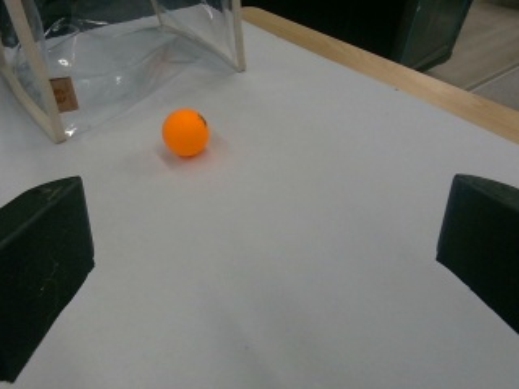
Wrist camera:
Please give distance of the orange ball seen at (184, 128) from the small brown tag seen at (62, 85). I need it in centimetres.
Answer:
Close to 11.9 centimetres.
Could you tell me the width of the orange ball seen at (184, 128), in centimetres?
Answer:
My estimate is 3.8 centimetres.
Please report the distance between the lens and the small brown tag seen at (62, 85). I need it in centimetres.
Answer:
30.8 centimetres or so.
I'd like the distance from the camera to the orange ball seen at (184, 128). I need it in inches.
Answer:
I'd estimate 11.5 inches.
